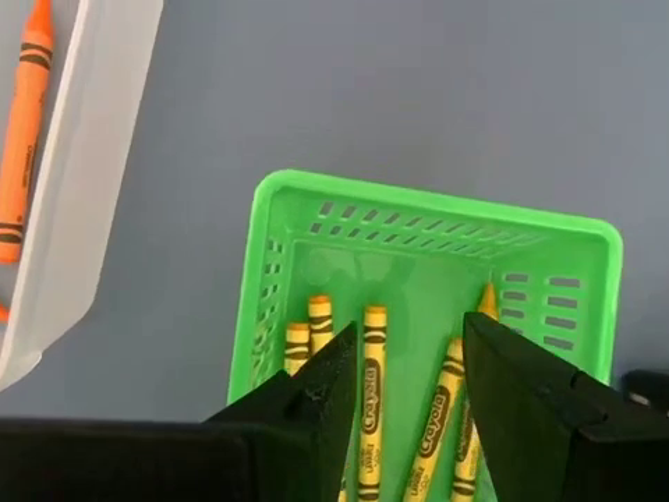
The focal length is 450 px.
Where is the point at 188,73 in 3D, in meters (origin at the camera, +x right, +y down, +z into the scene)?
(-0.055, -0.067, 0.174)

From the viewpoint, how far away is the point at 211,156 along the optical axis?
17.6 centimetres

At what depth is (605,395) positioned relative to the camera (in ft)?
0.21

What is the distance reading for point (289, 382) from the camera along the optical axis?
0.07 m

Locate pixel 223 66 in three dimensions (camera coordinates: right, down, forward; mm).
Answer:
(-42, -71, 176)

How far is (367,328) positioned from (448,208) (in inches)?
2.67

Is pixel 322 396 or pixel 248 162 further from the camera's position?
pixel 248 162

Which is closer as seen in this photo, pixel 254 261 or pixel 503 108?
pixel 254 261

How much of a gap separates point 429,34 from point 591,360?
0.464 feet

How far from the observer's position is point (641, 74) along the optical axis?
0.668 feet

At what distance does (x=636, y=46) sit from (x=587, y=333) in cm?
14.9

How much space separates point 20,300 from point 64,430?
81 mm

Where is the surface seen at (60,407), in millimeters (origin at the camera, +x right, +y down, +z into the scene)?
(-101, 58, 169)

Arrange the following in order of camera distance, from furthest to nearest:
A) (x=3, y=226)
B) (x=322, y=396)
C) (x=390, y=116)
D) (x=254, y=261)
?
(x=390, y=116) > (x=3, y=226) > (x=254, y=261) > (x=322, y=396)

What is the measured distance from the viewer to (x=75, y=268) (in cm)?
14.0

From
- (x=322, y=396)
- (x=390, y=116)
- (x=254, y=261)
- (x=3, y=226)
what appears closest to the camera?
(x=322, y=396)

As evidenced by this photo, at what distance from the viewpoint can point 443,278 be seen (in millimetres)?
188

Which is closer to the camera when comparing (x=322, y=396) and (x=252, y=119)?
(x=322, y=396)

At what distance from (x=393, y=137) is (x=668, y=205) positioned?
13.9 cm

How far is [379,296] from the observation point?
0.18 m

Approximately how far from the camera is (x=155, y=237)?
17.3 centimetres

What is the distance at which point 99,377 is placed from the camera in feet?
0.56
